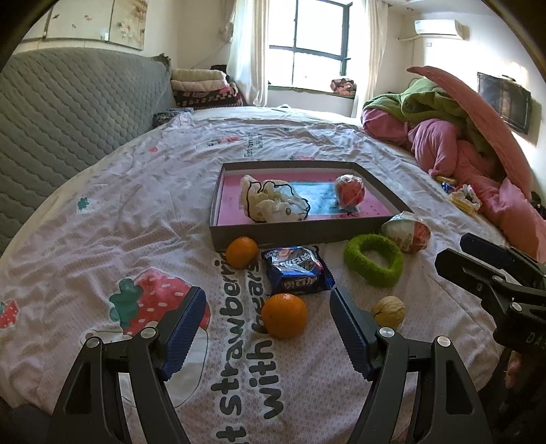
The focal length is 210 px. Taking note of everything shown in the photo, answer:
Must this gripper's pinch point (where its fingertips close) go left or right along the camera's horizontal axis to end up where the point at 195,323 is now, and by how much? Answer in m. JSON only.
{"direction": "left", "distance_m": 0.038}

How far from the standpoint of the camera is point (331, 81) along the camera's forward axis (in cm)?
225.8

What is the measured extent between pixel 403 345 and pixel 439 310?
18.8cm

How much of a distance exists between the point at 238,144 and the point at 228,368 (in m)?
0.577

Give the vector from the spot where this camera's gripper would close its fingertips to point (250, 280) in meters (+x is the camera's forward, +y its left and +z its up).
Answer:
(0.083, 0.020, -0.013)

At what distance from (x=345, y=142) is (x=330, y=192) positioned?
43.6cm

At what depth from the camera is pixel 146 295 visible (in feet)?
0.597

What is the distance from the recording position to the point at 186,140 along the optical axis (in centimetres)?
61.5

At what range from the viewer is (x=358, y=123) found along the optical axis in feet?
3.685

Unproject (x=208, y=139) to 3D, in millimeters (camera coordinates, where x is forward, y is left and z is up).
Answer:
(625, 203, 312)

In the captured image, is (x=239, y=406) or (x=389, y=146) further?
(x=389, y=146)

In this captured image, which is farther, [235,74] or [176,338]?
[235,74]

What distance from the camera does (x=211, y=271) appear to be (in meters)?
0.221

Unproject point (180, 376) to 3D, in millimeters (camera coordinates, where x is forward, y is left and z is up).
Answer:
(128, 71, -112)

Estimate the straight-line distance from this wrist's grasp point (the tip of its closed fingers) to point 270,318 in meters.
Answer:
0.049

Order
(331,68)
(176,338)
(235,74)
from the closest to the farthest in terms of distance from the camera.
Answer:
(176,338)
(235,74)
(331,68)

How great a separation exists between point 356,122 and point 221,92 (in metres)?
1.199

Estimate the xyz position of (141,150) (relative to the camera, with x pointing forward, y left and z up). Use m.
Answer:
(0.553, 0.416, 0.272)

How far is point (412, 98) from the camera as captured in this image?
63.8 centimetres

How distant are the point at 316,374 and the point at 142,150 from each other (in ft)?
2.348

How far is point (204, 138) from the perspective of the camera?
627mm

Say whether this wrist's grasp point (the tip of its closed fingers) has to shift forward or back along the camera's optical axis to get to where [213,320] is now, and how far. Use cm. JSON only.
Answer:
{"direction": "forward", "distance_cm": 4.4}

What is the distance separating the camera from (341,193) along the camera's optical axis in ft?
1.036

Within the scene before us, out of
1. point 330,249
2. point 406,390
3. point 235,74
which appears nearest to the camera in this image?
point 406,390

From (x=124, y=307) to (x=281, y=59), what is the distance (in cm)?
373.8

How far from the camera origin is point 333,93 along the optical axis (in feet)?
7.810
